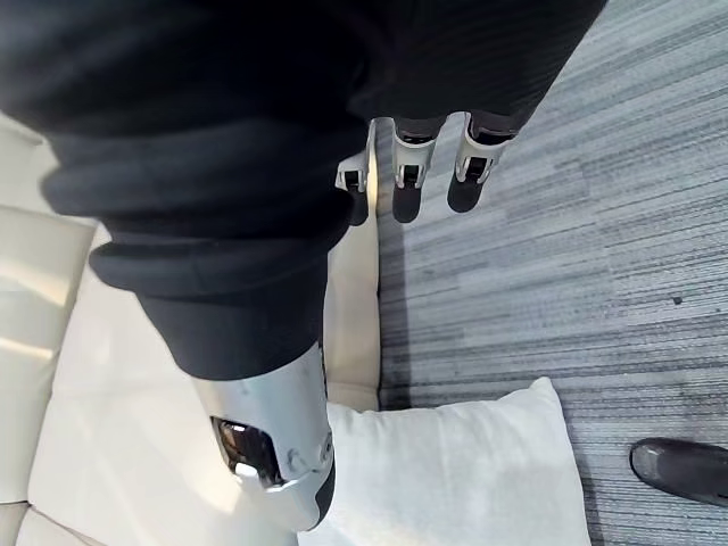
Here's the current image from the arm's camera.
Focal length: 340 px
Tell me the distance from the viewpoint to point (304, 516).
3.4 in
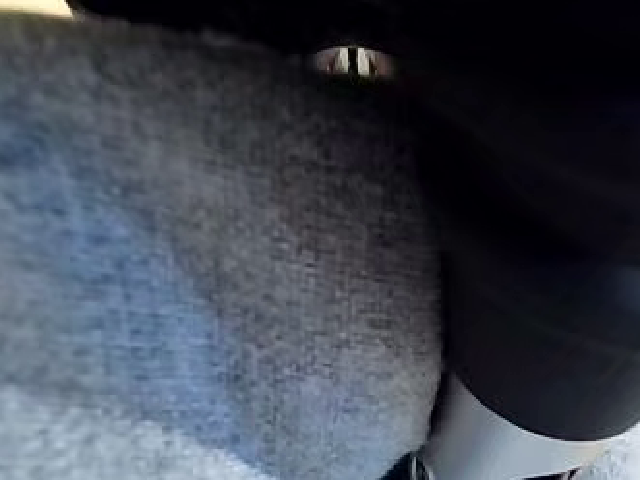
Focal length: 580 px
Tell me the distance from the viewpoint to point (99, 111).
2.7 in
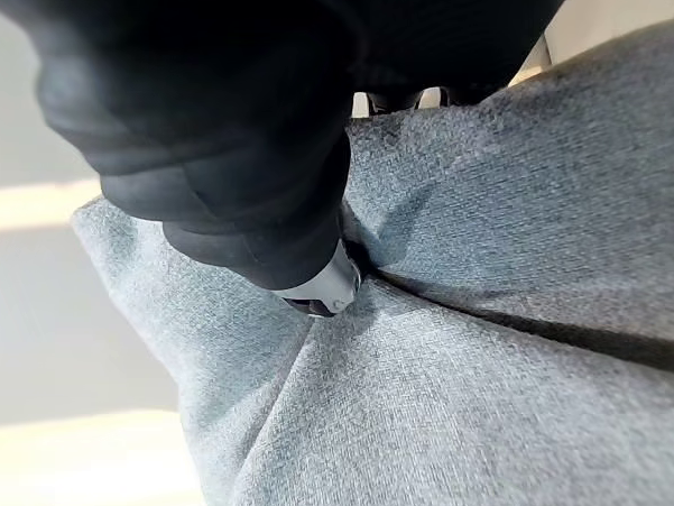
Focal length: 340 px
Tell me the distance from the viewpoint to point (354, 450).
3.4 in
